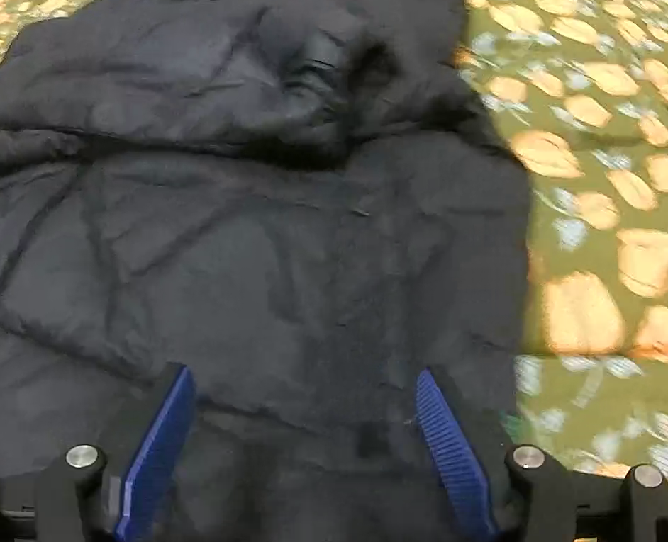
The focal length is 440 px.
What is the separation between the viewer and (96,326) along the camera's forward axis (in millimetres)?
168

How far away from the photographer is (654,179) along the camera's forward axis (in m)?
0.236

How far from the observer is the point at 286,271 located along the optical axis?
18.2 cm

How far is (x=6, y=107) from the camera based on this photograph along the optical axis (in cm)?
25.0

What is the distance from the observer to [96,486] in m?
0.064

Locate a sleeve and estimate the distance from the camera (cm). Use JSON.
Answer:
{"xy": [142, 97], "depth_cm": 23.0}

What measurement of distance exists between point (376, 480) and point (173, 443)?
68mm

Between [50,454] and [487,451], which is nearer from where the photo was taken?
[487,451]

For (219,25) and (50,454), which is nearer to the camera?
(50,454)

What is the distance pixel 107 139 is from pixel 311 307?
0.174 metres

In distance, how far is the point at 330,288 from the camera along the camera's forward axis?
0.174 metres

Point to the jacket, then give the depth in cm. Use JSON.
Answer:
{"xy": [185, 217], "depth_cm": 19.6}

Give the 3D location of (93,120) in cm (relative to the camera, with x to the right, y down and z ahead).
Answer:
(-15.0, -9.4, 23.1)

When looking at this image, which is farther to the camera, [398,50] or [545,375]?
[398,50]

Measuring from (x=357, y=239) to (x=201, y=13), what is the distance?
220 mm

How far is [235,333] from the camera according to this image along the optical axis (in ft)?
0.550

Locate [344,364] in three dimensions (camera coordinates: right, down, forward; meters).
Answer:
(0.004, 0.033, 0.153)

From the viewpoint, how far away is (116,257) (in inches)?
7.26

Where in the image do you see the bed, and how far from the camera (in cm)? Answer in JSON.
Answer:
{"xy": [667, 161], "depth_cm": 24.1}

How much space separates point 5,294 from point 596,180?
0.353m
